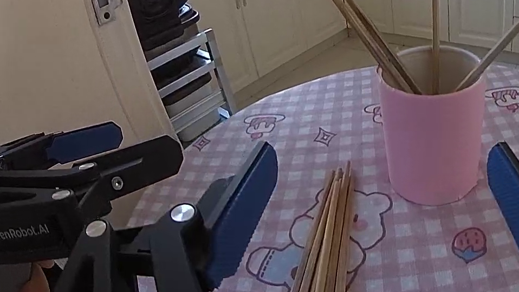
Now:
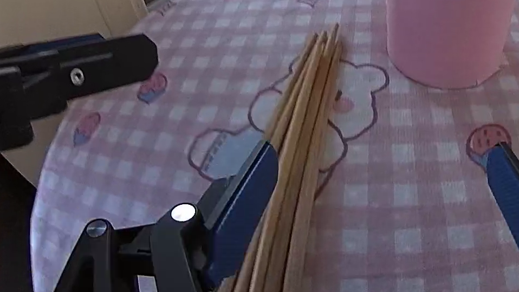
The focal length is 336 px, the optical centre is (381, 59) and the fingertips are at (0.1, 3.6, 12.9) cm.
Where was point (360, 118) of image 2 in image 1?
[373, 233]
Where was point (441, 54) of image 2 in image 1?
[428, 183]
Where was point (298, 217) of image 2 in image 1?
out of view
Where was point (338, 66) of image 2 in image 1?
[353, 195]
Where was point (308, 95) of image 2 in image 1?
[333, 220]
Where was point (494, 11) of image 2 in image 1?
[465, 148]
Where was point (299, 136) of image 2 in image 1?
[330, 251]
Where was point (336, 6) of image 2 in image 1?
[346, 143]
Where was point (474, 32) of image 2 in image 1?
[450, 166]
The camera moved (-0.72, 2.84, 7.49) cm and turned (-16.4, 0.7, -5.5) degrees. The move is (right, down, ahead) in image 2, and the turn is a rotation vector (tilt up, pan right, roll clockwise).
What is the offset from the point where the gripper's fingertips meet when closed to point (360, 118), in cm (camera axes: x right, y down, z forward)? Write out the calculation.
Same point in image 1: (373, 233)
Lens distortion: too large to triangulate
Depth by eye: about 18.7 cm
Right of the camera = (x - centre x) * depth / focal length = (360 - 381) * 18.7 / 336 = -1.2 cm
Down from the camera = (y - centre y) * depth / focal length = (118 - 59) * 18.7 / 336 = 3.3 cm
From the fingertips = (right, down, depth) - fingertips = (-1.2, 3.3, 18.7) - (0.1, 3.6, 12.9) = (-1.3, -0.3, 5.8) cm
Would the fingertips close on that exact spot? no
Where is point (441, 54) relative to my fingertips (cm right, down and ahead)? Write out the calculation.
Same point in image 1: (428, 183)
Lens distortion: too large to triangulate
Depth by eye: about 18.9 cm
Right of the camera = (x - centre x) * depth / focal length = (441 - 381) * 18.9 / 336 = 3.4 cm
Down from the camera = (y - centre y) * depth / focal length = (54 - 59) * 18.9 / 336 = -0.3 cm
From the fingertips = (right, down, depth) - fingertips = (3.4, -0.3, 18.9) - (0.1, 3.6, 12.9) = (3.3, -3.9, 6.0) cm
Would the fingertips close on that exact spot? no
